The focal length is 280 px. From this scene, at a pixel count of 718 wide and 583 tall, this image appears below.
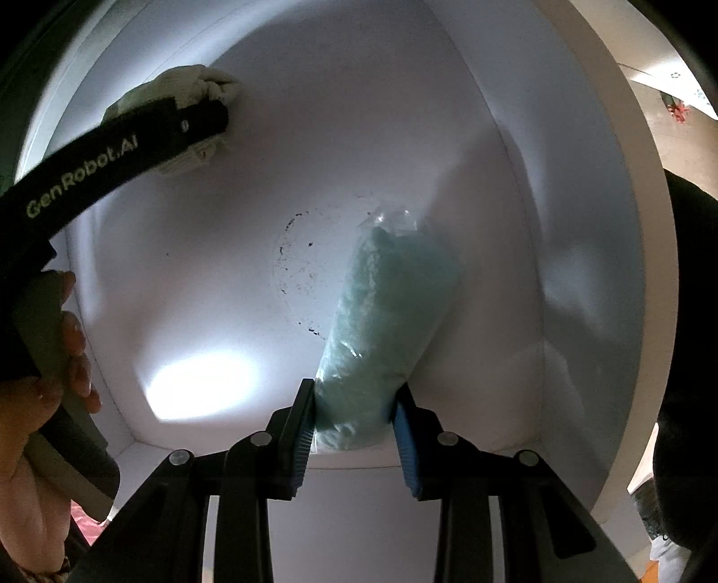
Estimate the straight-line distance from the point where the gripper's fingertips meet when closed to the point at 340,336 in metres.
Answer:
0.034

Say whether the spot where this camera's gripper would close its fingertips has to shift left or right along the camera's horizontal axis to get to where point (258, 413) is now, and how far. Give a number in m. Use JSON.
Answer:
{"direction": "left", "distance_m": 0.064}

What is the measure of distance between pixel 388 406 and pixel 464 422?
0.204 ft

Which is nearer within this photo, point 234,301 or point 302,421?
point 302,421

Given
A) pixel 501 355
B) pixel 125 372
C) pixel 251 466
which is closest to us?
pixel 251 466

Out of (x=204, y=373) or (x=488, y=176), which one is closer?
(x=488, y=176)

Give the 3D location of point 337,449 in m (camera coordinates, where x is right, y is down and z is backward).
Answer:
(-0.009, 0.066, -0.117)

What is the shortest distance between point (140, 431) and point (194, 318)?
0.190 metres

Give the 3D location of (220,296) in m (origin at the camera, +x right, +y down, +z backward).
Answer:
(-0.079, -0.007, -0.147)

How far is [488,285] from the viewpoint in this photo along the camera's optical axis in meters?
0.126

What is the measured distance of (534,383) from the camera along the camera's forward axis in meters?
0.129

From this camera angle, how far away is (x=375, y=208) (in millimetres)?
127

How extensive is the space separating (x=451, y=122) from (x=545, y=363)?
0.140 metres

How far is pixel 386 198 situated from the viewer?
12.6 cm

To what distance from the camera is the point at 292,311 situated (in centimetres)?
14.0

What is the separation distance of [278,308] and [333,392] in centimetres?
5.6

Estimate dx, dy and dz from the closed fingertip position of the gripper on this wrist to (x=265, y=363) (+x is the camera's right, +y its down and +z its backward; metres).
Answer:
(-0.053, -0.005, -0.021)

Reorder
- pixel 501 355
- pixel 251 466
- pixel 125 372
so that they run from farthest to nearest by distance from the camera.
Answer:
1. pixel 125 372
2. pixel 501 355
3. pixel 251 466

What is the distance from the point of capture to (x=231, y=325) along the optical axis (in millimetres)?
149

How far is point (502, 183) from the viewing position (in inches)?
4.53

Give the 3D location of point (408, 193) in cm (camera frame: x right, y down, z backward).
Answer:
(2.5, -5.7, -12.5)

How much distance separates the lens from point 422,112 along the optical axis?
113 millimetres

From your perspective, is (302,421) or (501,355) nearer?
(302,421)

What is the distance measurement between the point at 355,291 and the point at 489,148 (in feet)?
0.337

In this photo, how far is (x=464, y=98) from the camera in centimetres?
10.7

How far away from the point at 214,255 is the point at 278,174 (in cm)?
5.9

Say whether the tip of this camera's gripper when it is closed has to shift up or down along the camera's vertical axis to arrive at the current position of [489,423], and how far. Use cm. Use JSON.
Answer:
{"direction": "down", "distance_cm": 3.1}
